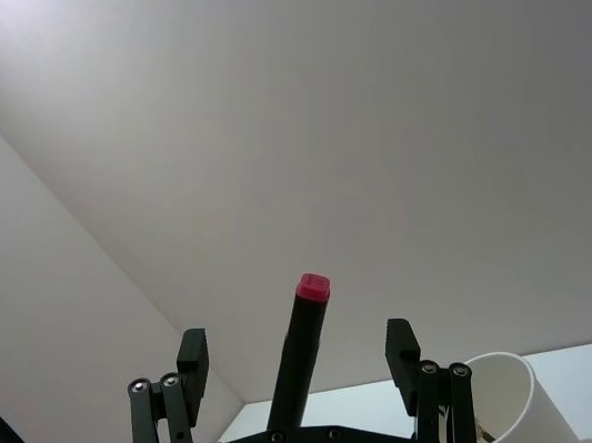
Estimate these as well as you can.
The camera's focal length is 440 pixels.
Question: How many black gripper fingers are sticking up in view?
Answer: Two

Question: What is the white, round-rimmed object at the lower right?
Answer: It looks like a white cup.

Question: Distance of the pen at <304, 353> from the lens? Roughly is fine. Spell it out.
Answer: One hundred sixty-two millimetres.

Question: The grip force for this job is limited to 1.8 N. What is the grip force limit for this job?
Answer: 1.8 N

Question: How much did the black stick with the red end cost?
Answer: I can't tell its price from the photo.

